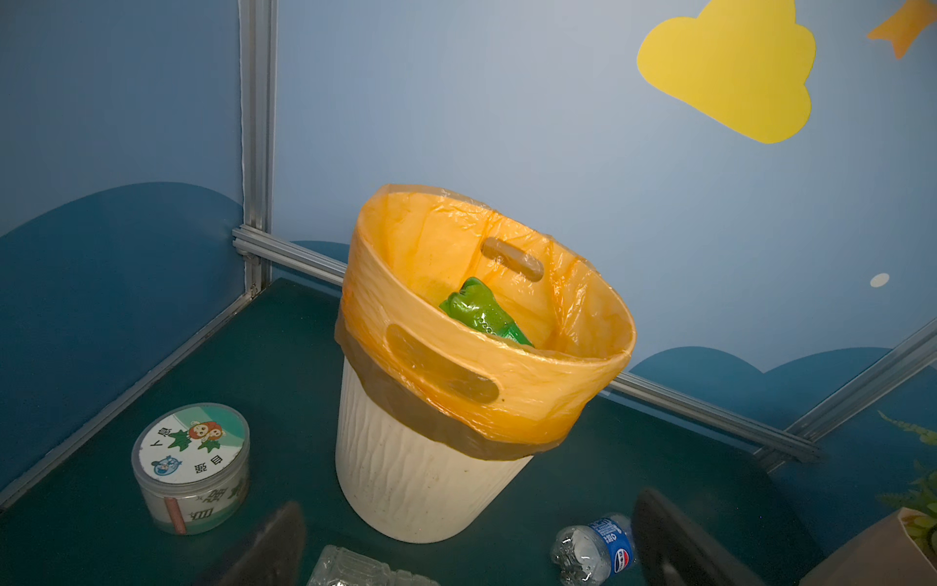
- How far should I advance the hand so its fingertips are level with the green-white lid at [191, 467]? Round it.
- 0.13 m
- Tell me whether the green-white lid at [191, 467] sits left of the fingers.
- yes
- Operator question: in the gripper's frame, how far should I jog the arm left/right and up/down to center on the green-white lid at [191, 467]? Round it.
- 0.23 m left; 0.14 m down
